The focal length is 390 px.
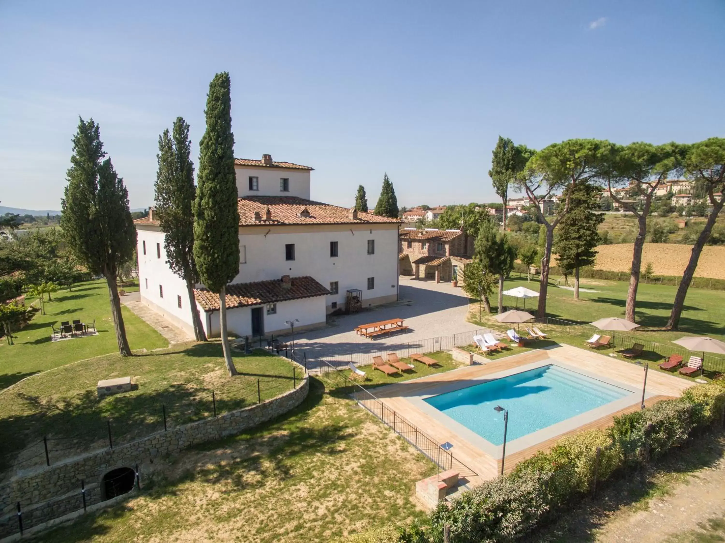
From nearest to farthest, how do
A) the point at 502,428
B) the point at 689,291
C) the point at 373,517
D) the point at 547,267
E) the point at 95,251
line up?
the point at 373,517
the point at 502,428
the point at 95,251
the point at 547,267
the point at 689,291

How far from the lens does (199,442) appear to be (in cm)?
1235

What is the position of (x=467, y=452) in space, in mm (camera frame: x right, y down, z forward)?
(3174, 5461, 11930)

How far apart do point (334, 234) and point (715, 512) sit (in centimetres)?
2232

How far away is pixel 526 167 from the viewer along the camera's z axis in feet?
84.6

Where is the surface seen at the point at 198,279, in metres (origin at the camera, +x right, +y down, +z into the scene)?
(-8.22, 0.39, 19.78)

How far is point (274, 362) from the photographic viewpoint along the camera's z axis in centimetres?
1758

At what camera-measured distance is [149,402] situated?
13641 mm

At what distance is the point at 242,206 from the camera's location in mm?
26078

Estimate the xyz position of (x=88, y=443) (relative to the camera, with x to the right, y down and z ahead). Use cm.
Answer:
(-780, 490, 1125)

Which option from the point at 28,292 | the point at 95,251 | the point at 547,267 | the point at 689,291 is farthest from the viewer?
the point at 689,291

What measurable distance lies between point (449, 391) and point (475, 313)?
43.4 feet

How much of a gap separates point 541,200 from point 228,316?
68.7 feet

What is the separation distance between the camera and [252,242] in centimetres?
2369

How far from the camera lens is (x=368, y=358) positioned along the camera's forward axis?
63.8 feet

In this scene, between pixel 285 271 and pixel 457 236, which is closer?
pixel 285 271

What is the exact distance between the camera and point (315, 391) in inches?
625

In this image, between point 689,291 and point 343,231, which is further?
point 689,291

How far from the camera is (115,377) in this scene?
51.5 feet

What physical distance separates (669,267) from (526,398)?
48.0 meters

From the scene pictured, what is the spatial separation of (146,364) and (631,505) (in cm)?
1805

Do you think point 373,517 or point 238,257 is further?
point 238,257

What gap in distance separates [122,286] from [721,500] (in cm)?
4656
